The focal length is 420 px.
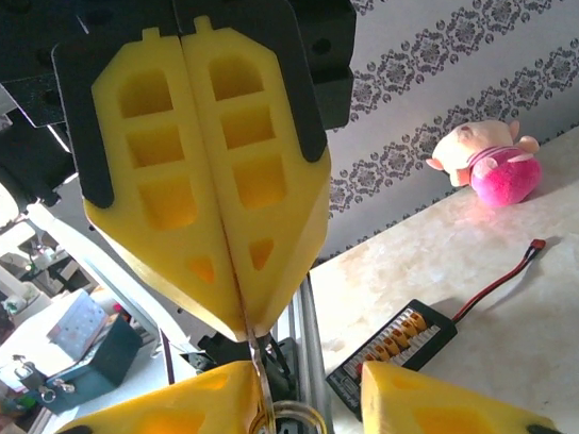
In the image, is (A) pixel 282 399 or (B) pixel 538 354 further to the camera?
(A) pixel 282 399

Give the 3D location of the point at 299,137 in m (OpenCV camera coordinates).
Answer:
(0.002, -0.017, 0.090)

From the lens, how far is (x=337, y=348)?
0.53 m

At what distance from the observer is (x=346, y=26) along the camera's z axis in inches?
5.07

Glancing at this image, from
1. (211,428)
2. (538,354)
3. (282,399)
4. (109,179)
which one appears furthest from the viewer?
(282,399)

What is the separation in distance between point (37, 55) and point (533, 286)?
1.567 ft

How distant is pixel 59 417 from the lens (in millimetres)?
768

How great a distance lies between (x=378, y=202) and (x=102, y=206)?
688 millimetres

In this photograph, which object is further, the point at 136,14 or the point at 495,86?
the point at 495,86

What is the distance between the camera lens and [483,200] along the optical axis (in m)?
0.57

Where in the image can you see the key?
[263,390]

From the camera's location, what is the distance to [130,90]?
91 millimetres

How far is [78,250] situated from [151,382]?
385 millimetres

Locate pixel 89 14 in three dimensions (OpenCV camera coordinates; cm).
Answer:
(-4.7, -4.8, 10.0)

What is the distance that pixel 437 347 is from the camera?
1.430 feet

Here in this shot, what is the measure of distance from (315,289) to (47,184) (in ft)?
1.36

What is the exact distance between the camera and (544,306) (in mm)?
409

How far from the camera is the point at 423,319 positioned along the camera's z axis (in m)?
0.46
